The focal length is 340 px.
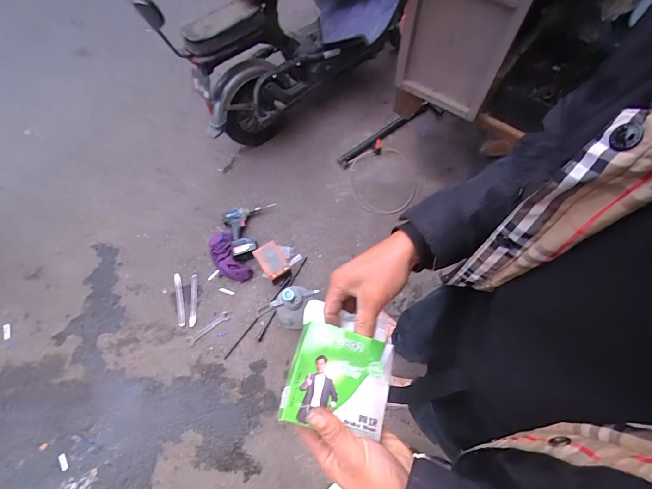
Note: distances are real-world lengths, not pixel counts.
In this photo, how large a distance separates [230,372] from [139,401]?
351 mm

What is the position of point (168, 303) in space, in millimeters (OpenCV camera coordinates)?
(-666, 250, 1446)

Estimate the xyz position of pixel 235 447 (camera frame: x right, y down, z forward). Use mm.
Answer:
(-333, 746, 1257)

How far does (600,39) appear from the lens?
3.622ft

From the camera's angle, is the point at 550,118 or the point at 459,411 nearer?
the point at 550,118

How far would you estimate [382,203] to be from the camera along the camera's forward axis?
1.676 meters

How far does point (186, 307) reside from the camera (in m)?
1.438

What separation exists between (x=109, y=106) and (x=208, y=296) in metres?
1.007

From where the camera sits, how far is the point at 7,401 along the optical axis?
1275mm

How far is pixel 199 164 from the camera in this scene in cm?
168.4

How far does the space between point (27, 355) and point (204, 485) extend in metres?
0.873

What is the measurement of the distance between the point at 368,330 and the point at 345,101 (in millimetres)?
1632

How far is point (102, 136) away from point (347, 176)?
117.8 centimetres

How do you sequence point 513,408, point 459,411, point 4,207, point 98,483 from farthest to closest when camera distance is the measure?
point 4,207, point 98,483, point 459,411, point 513,408

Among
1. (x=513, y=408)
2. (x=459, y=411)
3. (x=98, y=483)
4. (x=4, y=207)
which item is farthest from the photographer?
(x=4, y=207)

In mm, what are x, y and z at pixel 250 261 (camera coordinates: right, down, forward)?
(-326, 73, 1480)

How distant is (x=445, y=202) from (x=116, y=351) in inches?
56.85

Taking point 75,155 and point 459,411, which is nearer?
point 459,411

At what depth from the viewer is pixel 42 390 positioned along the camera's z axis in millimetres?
1310

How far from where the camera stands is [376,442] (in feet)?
1.134

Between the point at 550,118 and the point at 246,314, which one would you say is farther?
the point at 246,314

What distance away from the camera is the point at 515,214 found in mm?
258

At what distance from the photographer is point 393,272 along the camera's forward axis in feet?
1.285
